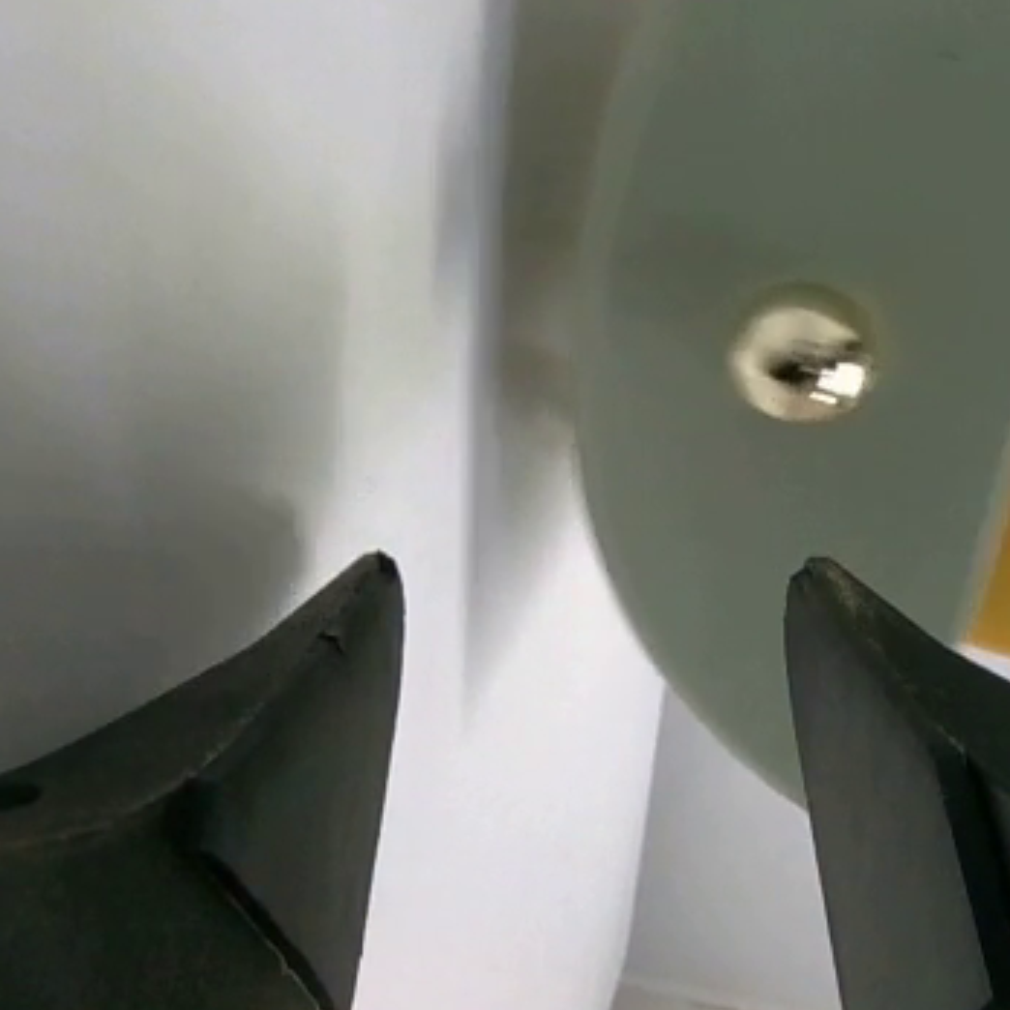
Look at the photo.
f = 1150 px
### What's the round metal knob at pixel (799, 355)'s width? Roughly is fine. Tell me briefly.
21 millimeters wide.

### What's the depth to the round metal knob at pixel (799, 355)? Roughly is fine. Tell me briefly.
178 millimeters, roughly.

